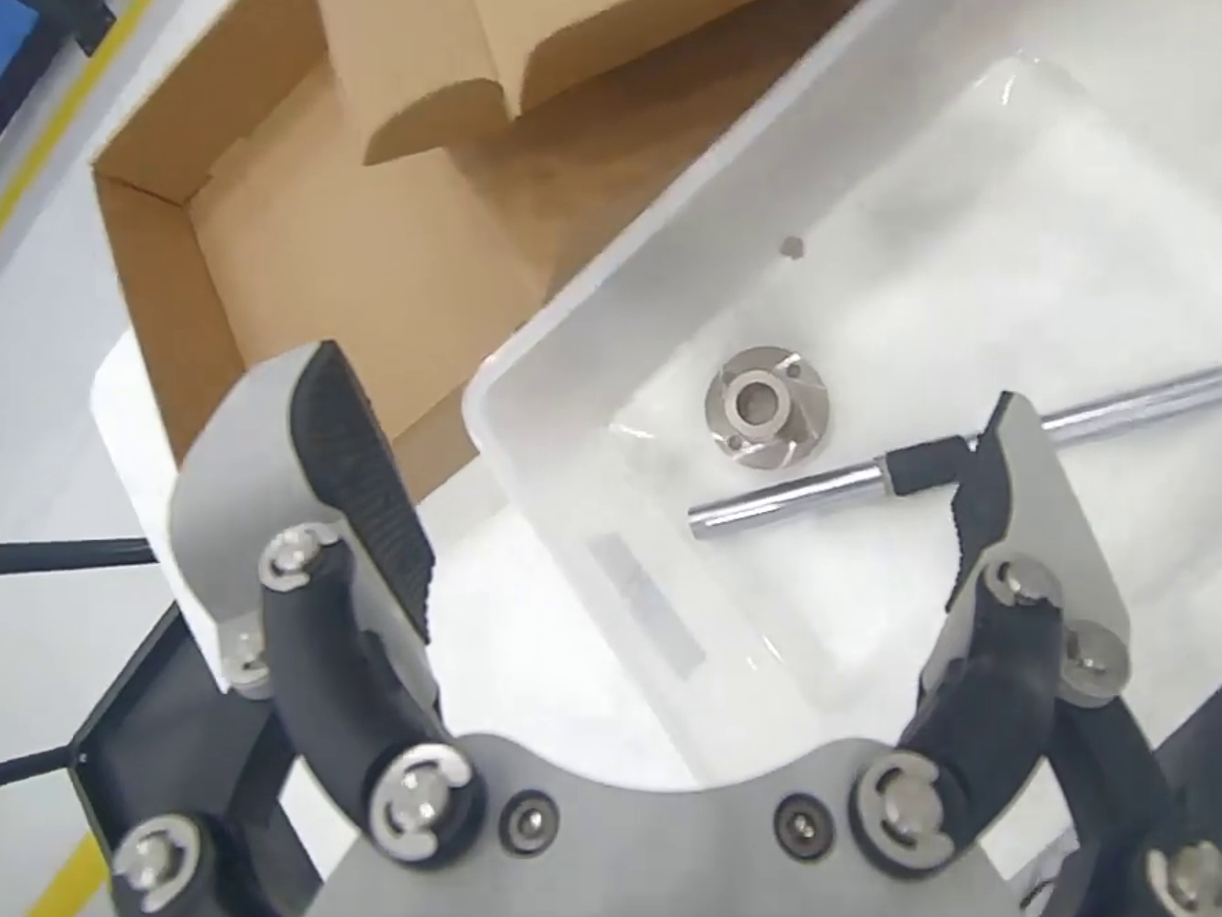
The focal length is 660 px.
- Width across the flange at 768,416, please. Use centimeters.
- Probably around 5.6 cm.
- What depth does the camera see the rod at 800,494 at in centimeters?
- Depth: 29.0 cm.
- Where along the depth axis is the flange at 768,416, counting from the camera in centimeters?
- Depth: 29.4 cm.
